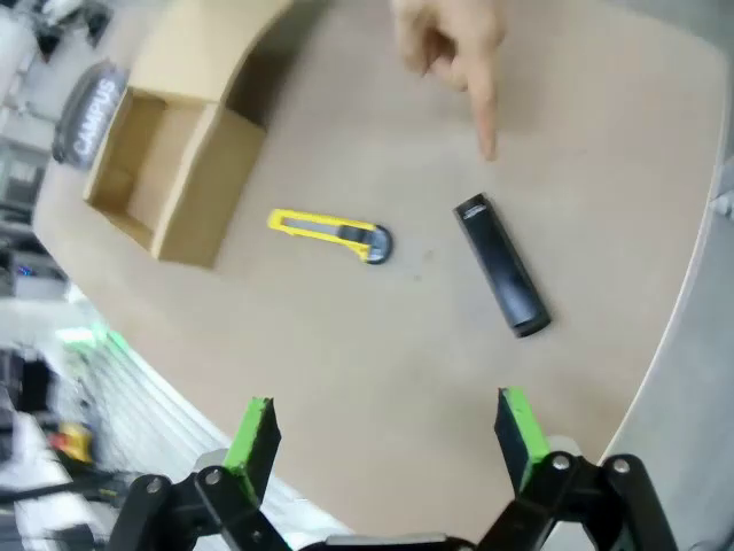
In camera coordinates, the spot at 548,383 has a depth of 13 inches.
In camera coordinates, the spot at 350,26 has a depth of 17 inches.
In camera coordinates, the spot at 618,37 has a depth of 12 inches.
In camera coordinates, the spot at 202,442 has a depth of 26 inches.
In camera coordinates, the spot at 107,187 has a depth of 21 inches.
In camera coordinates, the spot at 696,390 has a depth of 32 inches.
